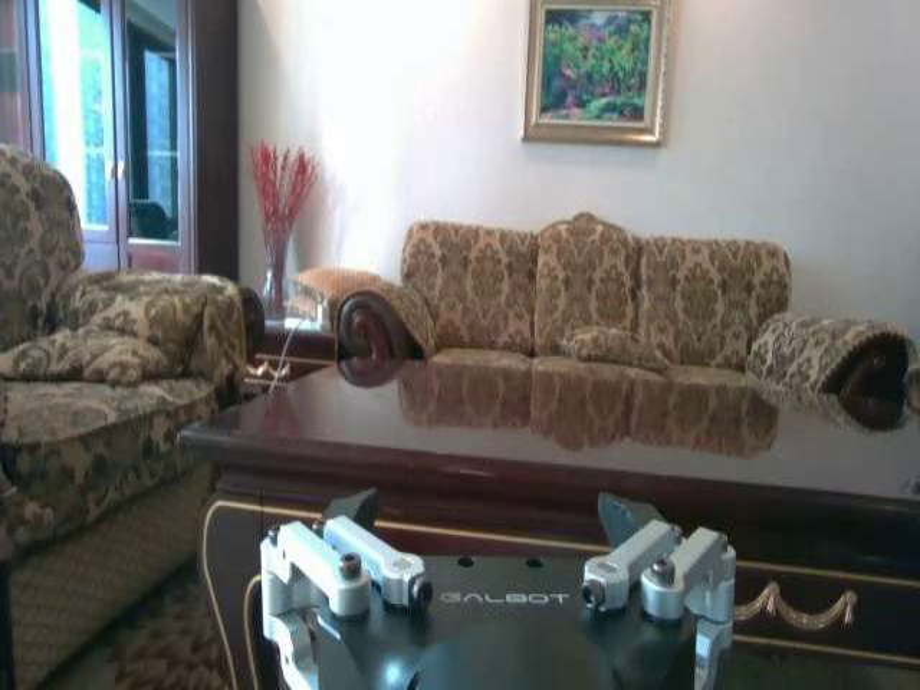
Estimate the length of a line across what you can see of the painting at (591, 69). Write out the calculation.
Physical size ≈ 76.9 cm
Endpoints: (529, 67), (664, 73)
Size in pixels = √((664 − 529)² + (73 − 67)²) = 135 px
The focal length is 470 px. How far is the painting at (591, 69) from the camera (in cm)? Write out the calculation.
Depth = focal length × physical size / size in pixels = 470 × 76.9 / 135 = 267.7 cm
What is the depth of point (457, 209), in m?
2.839
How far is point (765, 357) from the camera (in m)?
2.212
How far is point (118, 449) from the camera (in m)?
1.051
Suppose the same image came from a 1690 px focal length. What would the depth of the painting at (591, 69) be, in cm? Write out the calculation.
Depth = focal length × physical size / size in pixels = 1690 × 76.9 / 135 = 962.7 cm
